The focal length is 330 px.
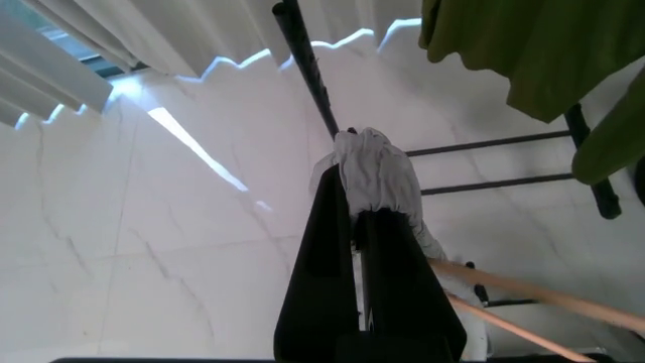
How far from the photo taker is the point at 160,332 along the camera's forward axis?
112.2 centimetres

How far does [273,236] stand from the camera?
117.3cm

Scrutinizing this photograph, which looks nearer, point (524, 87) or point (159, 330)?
point (524, 87)

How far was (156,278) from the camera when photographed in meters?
1.21

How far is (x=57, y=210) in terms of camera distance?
1.42 metres

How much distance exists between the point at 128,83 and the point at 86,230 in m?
0.74

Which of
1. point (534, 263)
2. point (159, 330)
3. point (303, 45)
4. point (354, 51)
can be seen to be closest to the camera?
point (303, 45)

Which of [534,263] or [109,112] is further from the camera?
[109,112]

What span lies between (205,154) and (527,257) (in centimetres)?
121.5

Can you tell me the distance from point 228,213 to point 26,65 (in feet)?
3.29

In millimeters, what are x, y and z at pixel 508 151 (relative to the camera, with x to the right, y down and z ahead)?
(627, -107, 1085)

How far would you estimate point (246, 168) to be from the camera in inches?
50.86

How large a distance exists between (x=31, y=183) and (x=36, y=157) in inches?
5.30

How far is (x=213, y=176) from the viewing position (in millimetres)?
1312

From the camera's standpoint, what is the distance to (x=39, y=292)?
1279 millimetres

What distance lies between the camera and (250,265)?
115.2 cm

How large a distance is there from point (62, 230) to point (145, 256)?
0.45 meters

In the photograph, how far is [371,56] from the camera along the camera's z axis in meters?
1.35

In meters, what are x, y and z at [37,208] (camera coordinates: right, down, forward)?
(-1.275, 0.110, 1.447)

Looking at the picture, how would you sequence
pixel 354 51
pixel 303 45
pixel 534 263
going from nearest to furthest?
pixel 303 45 < pixel 534 263 < pixel 354 51

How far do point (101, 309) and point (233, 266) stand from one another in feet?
1.76

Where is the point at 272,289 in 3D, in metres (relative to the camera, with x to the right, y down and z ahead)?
(-0.163, 0.360, 1.105)

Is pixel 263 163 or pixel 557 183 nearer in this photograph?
pixel 557 183
